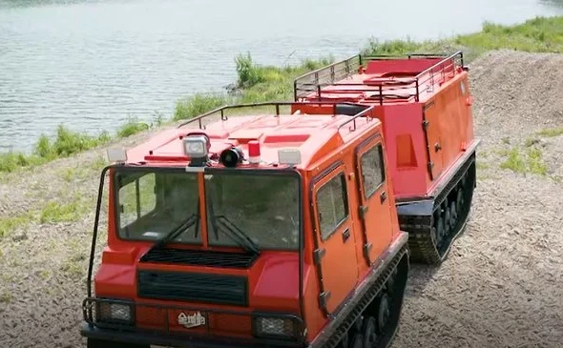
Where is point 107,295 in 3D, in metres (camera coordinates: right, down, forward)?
(-1.36, 0.94, 7.55)

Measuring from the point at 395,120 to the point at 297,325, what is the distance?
5199 mm

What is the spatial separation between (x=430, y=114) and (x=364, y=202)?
13.0 ft

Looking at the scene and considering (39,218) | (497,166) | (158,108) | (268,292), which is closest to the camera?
(268,292)

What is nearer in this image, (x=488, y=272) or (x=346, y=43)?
(x=488, y=272)

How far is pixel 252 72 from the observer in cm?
3276

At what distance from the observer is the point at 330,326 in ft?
24.4

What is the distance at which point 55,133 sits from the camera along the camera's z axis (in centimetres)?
2613

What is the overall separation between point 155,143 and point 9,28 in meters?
50.8

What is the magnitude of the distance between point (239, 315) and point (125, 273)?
3.31ft

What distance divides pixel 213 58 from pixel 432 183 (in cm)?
3194

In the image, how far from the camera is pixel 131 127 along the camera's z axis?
24.4m

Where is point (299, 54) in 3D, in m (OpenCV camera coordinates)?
(0.77, -5.27, 43.39)

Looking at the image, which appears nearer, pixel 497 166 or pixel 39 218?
pixel 39 218

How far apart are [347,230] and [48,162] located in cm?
1359

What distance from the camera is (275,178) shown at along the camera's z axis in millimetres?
7369

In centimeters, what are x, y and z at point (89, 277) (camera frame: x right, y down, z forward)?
(-152, 82, 765)

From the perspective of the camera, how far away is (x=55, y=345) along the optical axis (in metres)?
9.61

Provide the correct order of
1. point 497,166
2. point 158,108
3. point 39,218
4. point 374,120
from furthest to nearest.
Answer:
point 158,108
point 497,166
point 39,218
point 374,120

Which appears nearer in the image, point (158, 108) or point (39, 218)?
point (39, 218)

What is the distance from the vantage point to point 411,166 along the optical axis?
1182 centimetres

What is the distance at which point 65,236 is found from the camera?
1358cm

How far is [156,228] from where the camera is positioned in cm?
768
